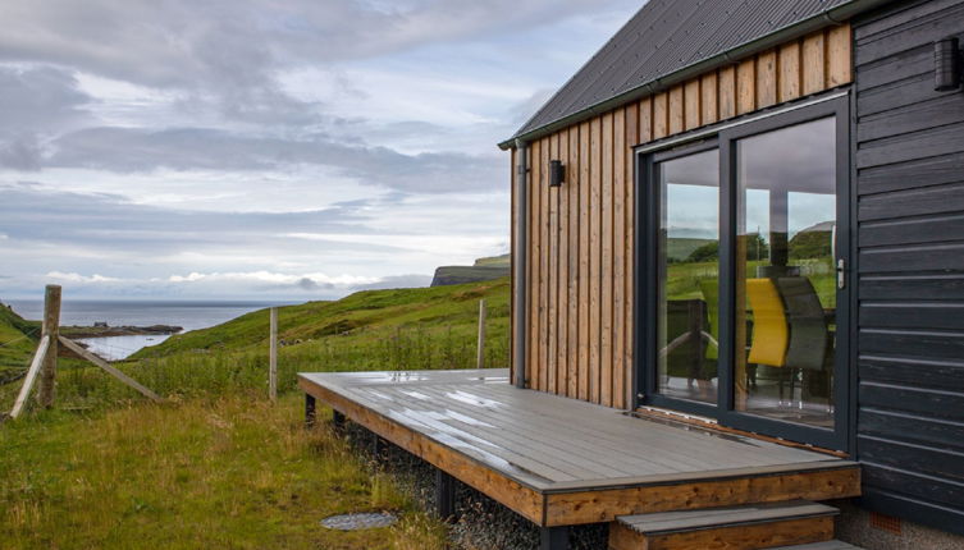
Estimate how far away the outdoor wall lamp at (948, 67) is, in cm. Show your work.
Endpoints: (948, 36), (948, 91)
Physical size ~ 22.9 cm
Apparent size = 91 - 36 = 55 px
Focal length ~ 760 px
Depth = focal length * physical size / apparent size = 760 * 22.9 / 55 = 316.4 cm
